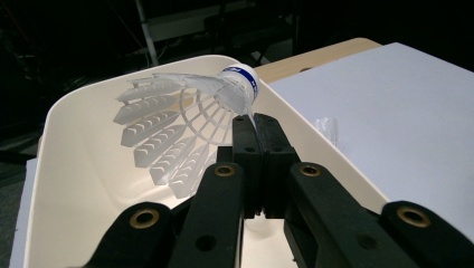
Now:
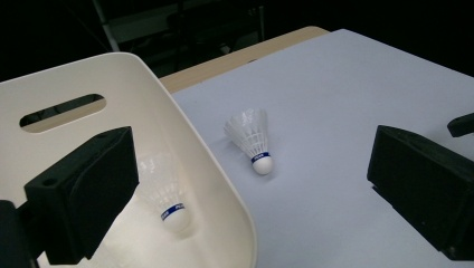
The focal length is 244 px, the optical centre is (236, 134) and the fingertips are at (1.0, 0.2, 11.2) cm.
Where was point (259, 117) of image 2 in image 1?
[333, 126]
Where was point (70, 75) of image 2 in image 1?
[178, 72]
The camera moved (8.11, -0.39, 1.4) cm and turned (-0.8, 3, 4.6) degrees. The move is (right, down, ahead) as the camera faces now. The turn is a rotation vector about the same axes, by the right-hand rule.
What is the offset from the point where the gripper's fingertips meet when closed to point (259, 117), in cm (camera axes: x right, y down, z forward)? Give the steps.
In image 1: (333, 126)
Lens distortion: small
Corrected for the turn = (333, 126) rotated by (0.8, -3, -4.6) degrees = (318, 116)
Shift in x = 318 - 259 = 59 px
Pixels from centre = 318 - 236 = 82 px
Depth = (focal length · move right - pixels from centre · move ahead) / shift = (244 · 8.11 - 82 · 1.4) / 59 = (1978.84 - 114.8) / 59 = 1864.04 / 59 = 31.6 cm
Right of the camera = (x - centre x) · depth / focal length = (259 - 236) · 31.6 / 244 = 3.0 cm
Down from the camera = (y - centre y) · depth / focal length = (117 - 134) · 31.6 / 244 = -2.2 cm
Offset = (right, down, depth) - fingertips = (3.0, -2.2, 31.6) - (1.0, 0.2, 11.2) = (2.0, -2.4, 20.4) cm
Would the fingertips close on that exact spot? no
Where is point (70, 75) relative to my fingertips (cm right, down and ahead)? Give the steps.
In image 1: (178, 72)
Lens distortion: small
Corrected for the turn = (178, 72) rotated by (0.8, -3, -4.6) degrees = (159, 73)
Shift in x = 159 - 70 = 89 px
Pixels from centre = 159 - 236 = -77 px
Depth = (focal length · move right - pixels from centre · move ahead) / shift = (244 · 8.11 - (-77) · 1.4) / 89 = (1978.84 - (-107.8)) / 89 = 2086.64 / 89 = 23.4 cm
Right of the camera ≈ -16.1 cm
Down from the camera ≈ -5.7 cm
Offset = (right, down, depth) - fingertips = (-16.1, -5.7, 23.4) - (1.0, 0.2, 11.2) = (-17.1, -5.9, 12.2) cm
Would the fingertips close on that exact spot? no
